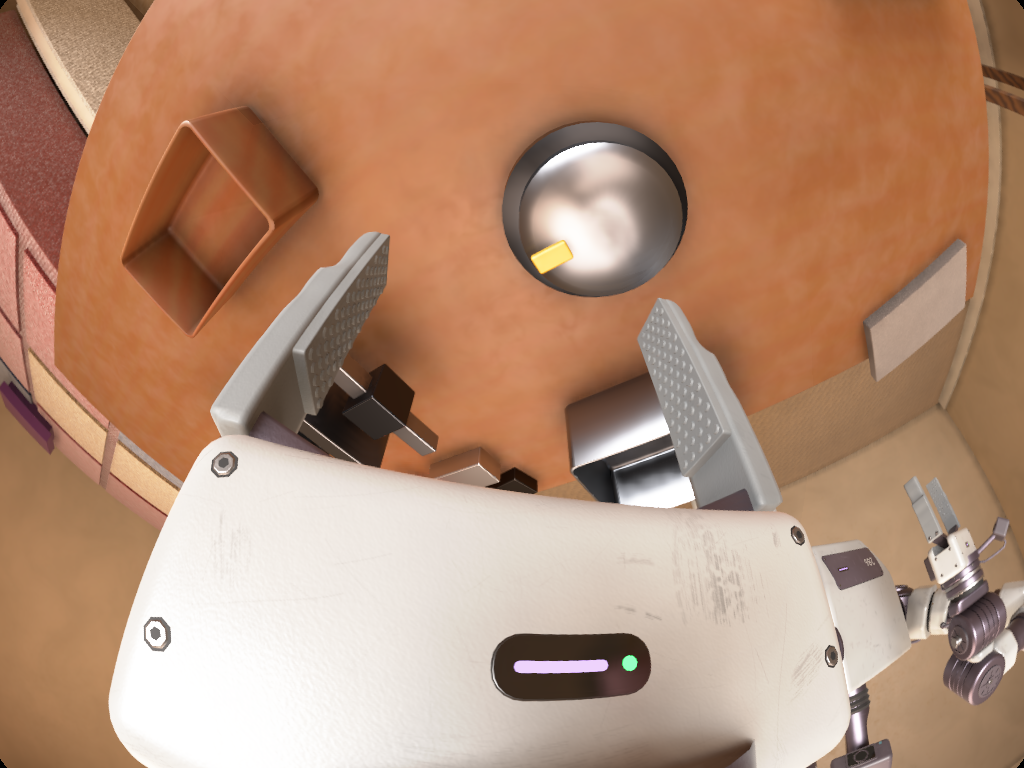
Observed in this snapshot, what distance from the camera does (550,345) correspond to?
38.4cm

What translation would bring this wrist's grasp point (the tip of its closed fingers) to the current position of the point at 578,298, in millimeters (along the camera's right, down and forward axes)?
(57, -43, 204)

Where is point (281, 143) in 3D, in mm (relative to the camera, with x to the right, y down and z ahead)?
(-194, -202, 236)

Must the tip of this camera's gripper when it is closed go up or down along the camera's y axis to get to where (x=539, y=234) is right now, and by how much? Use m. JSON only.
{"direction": "up", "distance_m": 0.070}

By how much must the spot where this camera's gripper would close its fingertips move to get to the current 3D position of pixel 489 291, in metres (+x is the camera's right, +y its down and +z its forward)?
(-0.025, -0.048, 0.201)

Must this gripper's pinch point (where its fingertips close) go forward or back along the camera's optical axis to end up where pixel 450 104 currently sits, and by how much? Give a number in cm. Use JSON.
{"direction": "forward", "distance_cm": 8.7}

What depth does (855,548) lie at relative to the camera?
17.29 inches

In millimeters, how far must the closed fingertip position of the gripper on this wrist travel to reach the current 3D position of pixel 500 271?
198

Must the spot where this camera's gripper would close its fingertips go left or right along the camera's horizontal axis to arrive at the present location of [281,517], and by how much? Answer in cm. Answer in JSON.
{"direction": "left", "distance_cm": 3.2}

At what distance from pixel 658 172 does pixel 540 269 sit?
112mm

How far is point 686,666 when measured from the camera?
3.5 centimetres

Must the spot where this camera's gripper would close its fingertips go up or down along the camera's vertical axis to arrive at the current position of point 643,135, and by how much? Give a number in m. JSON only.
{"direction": "up", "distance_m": 0.143}

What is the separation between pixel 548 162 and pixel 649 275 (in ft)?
0.385

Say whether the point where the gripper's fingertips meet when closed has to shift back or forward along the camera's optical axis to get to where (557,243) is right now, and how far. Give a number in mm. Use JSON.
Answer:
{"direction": "forward", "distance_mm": 116}

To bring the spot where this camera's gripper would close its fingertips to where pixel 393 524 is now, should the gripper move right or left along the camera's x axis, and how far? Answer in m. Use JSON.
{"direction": "left", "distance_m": 0.019}

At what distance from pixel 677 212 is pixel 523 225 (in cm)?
11.4

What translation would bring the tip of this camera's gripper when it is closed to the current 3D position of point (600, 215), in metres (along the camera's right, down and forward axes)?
(0.057, -0.080, 0.102)

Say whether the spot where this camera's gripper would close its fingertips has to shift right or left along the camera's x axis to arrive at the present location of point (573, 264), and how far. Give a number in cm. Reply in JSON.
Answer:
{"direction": "right", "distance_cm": 4.1}

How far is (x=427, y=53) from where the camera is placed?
0.653 feet

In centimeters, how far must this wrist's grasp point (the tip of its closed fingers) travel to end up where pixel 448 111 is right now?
19.6
